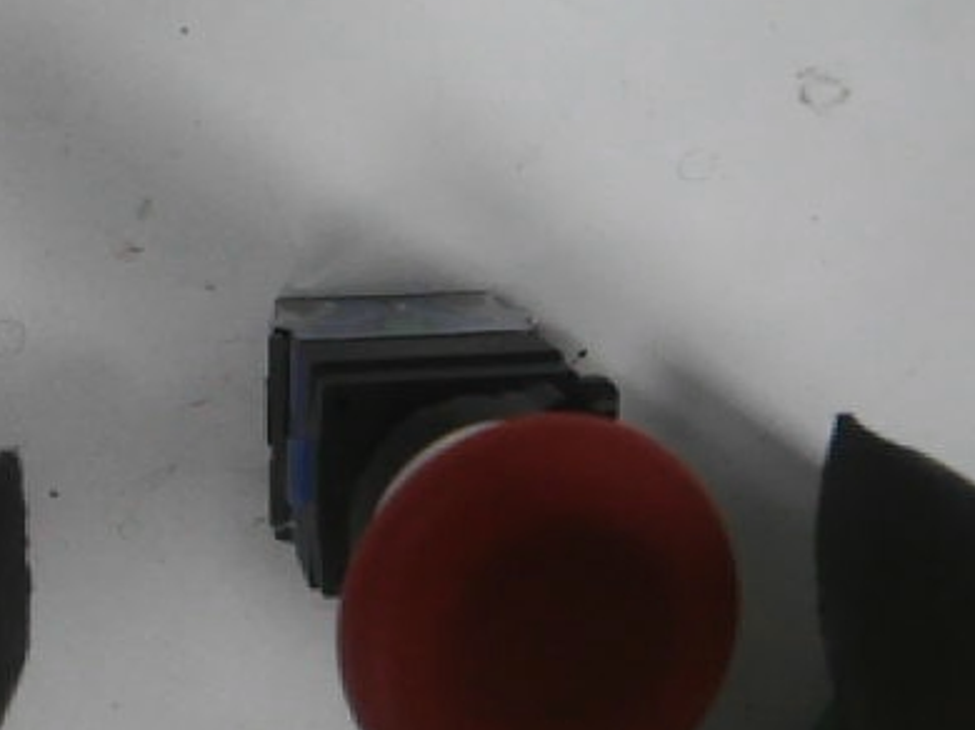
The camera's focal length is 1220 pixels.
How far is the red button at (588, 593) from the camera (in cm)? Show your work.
True size ~ 3.8 cm
Edges: (353, 712), (721, 527)
Apparent size = sqrt((721 - 353)**2 + (712 - 527)**2) = 412 px
Distance from the camera = focal length * true size / apparent size = 1220 * 3.8 / 412 = 11.3 cm
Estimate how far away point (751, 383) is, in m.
0.20
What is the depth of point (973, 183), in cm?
20.3
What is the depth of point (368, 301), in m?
0.18
